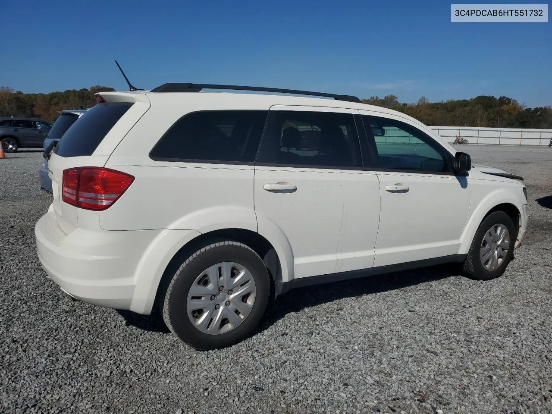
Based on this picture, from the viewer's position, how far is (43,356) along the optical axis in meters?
3.10

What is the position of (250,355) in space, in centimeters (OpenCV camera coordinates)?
(-18, 108, 325)

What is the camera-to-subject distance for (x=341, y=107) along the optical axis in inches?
154

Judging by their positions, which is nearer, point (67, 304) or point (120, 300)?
point (120, 300)

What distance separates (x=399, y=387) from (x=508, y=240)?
287 cm

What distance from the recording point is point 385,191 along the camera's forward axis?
12.9 feet

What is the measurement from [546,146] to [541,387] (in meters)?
46.2

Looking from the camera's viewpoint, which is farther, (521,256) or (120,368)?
(521,256)

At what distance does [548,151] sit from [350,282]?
113 feet

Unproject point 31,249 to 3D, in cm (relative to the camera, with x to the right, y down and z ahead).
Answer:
(-303, 53, 551)

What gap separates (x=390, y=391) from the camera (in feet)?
9.25

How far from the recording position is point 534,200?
33.8 ft

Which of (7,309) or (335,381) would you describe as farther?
(7,309)

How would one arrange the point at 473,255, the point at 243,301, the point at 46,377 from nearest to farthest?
1. the point at 46,377
2. the point at 243,301
3. the point at 473,255

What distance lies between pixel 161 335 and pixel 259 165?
154 centimetres

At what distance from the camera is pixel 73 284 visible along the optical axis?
2.94 meters

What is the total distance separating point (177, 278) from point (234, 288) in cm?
45

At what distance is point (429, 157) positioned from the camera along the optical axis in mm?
4414

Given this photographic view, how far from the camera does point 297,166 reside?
3.54 meters

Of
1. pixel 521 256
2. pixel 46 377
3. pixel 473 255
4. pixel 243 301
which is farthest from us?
pixel 521 256

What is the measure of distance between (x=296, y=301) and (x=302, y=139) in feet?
5.21

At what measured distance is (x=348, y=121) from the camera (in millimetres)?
3928

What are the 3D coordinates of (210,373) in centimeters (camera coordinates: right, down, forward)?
(-44, 112, 299)
